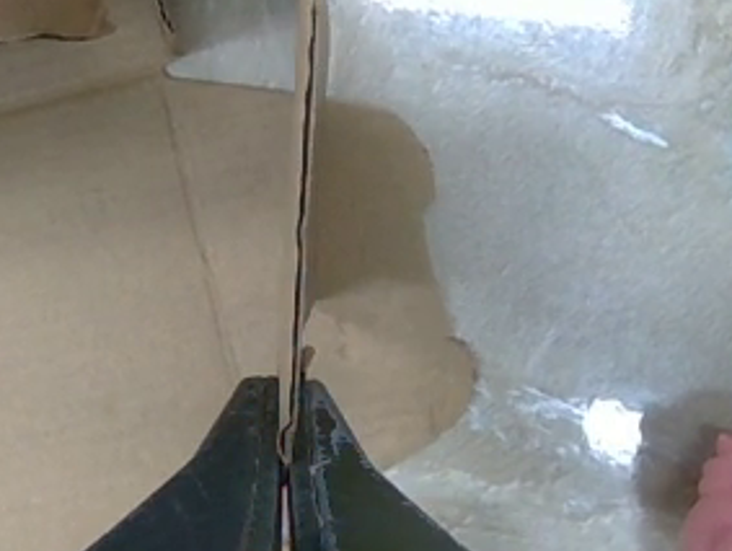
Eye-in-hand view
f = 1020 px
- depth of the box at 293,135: 198 millimeters.
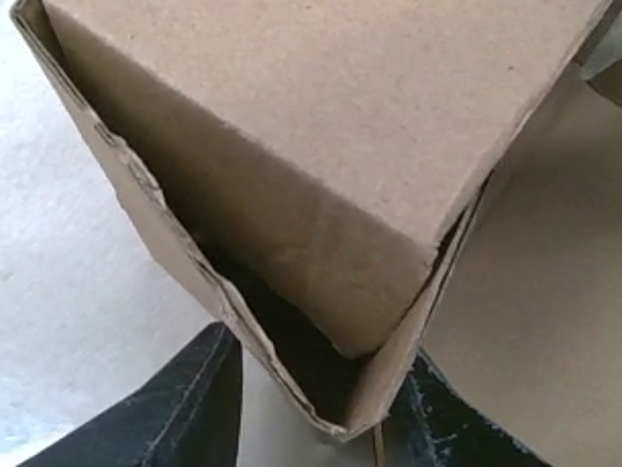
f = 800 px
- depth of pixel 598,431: 186 millimeters.
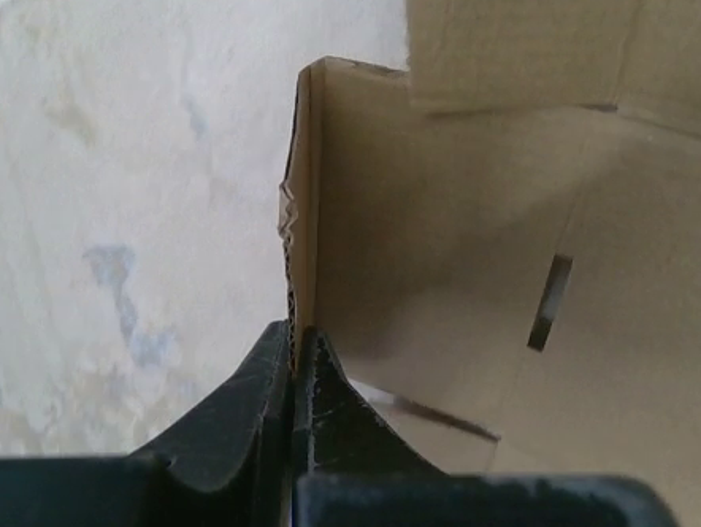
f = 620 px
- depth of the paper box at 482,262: 153 millimeters.
